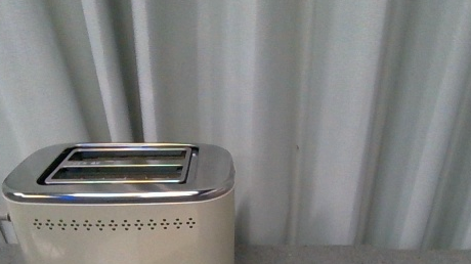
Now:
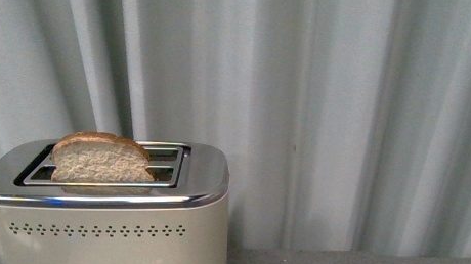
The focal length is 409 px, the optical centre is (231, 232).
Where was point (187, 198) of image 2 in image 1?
[196, 192]
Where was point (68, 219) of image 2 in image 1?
[86, 214]
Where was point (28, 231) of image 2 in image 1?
[50, 226]
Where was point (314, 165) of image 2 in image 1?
[316, 163]
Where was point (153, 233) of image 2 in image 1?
[165, 226]
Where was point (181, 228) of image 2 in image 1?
[191, 221]
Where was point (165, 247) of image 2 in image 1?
[176, 239]
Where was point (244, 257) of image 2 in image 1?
[251, 252]
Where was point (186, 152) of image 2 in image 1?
[194, 152]
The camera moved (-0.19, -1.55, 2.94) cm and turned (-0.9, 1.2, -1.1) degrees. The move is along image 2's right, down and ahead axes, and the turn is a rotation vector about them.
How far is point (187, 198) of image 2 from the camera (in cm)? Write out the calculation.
Same point in image 1: (196, 192)
Lens distortion: small
Corrected for the turn = (196, 192) rotated by (0.9, -1.2, 1.1) degrees = (188, 185)
Shift in y = 185 - 198 = -13 px
Pixels from centre = 185 - 232 = -47 px
Depth = (focal length · move down - pixels from centre · move ahead) / shift = (409 · (-1.55) - (-47) · 2.94) / (-13) = (-633.95 - (-138.18)) / (-13) = -495.77 / (-13) = 38.1 cm
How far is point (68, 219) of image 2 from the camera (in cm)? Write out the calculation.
Same point in image 1: (86, 214)
Lens distortion: small
Corrected for the turn = (86, 214) rotated by (0.9, -1.2, 1.1) degrees = (77, 205)
Shift in y = 205 - 219 = -14 px
Pixels from centre = 205 - 232 = -27 px
Depth = (focal length · move down - pixels from centre · move ahead) / shift = (409 · (-1.55) - (-27) · 2.94) / (-14) = (-633.95 - (-79.38)) / (-14) = -554.57 / (-14) = 39.6 cm
